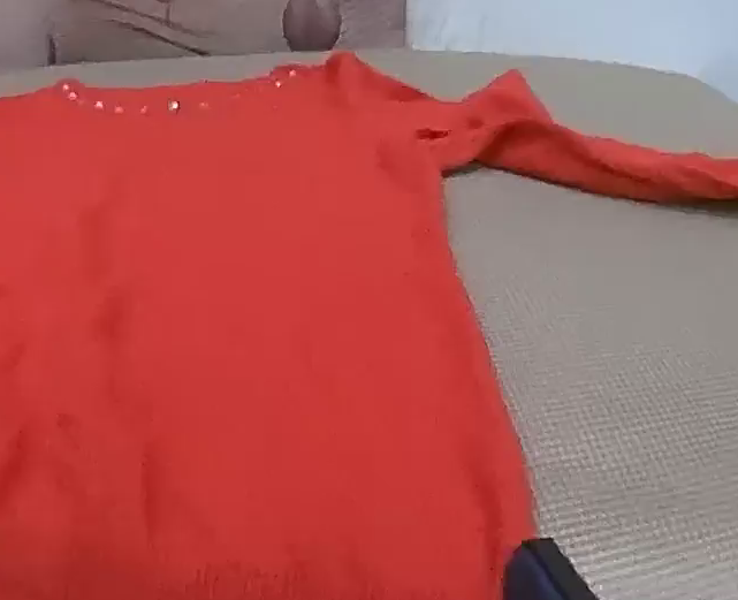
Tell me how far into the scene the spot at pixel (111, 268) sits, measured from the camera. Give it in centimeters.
It's about 31.1 centimeters away.
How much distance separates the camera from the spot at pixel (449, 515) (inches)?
8.0 inches.
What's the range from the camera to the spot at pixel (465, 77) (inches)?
Close to 24.3 inches.
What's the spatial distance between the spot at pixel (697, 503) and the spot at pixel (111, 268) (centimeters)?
Roughly 26.4 centimeters.
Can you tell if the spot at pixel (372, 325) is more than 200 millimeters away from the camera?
Yes
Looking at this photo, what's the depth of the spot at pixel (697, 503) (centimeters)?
About 21.8 centimeters from the camera.
